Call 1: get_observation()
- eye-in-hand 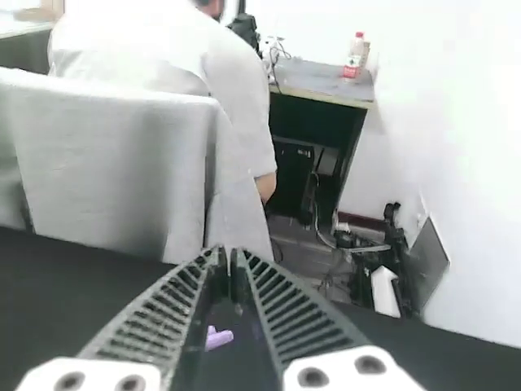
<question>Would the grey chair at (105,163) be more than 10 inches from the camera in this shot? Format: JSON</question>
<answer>{"estimate": true}</answer>
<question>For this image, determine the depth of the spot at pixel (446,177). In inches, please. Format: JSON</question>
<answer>{"estimate_in": 46.5}</answer>
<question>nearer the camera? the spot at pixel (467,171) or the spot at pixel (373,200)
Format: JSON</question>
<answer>{"estimate": "spot at pixel (467,171)"}</answer>
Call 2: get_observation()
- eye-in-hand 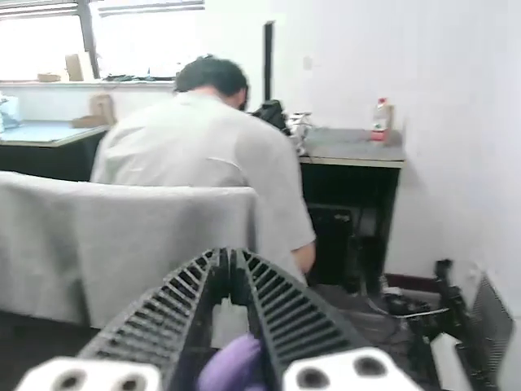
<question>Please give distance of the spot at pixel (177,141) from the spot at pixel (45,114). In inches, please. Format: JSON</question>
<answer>{"estimate_in": 74.8}</answer>
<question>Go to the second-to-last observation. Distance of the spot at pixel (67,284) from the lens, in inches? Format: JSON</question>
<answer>{"estimate_in": 19.1}</answer>
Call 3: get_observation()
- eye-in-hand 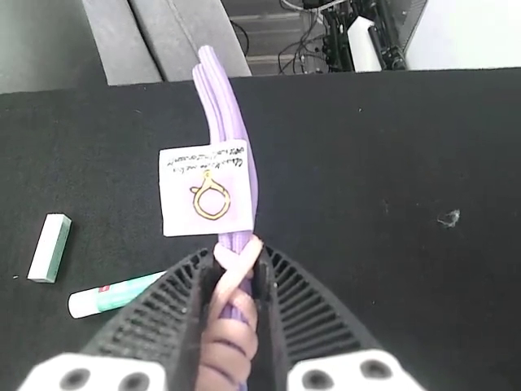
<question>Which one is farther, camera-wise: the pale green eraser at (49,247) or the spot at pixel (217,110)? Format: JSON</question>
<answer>{"estimate": "pale green eraser at (49,247)"}</answer>
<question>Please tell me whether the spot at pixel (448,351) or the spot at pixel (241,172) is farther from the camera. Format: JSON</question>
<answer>{"estimate": "spot at pixel (448,351)"}</answer>
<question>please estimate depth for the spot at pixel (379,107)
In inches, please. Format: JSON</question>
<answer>{"estimate_in": 15.1}</answer>
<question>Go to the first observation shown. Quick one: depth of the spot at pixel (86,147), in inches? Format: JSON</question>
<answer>{"estimate_in": 21.0}</answer>
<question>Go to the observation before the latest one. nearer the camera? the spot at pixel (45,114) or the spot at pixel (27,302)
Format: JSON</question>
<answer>{"estimate": "spot at pixel (27,302)"}</answer>
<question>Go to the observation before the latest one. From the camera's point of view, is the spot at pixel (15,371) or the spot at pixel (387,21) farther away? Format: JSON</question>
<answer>{"estimate": "spot at pixel (387,21)"}</answer>
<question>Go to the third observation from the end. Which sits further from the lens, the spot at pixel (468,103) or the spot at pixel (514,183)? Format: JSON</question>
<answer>{"estimate": "spot at pixel (468,103)"}</answer>
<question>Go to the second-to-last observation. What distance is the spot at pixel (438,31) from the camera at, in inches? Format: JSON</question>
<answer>{"estimate_in": 54.7}</answer>
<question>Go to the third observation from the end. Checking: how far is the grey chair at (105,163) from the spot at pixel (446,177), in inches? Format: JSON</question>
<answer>{"estimate_in": 41.1}</answer>
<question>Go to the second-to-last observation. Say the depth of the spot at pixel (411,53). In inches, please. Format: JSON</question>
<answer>{"estimate_in": 57.6}</answer>
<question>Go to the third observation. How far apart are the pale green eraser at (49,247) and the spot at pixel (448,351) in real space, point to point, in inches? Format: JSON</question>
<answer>{"estimate_in": 13.8}</answer>
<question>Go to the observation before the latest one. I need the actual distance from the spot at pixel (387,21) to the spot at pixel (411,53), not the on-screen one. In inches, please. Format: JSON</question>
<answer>{"estimate_in": 6.2}</answer>
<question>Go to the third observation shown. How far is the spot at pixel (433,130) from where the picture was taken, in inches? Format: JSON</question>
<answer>{"estimate_in": 14.6}</answer>
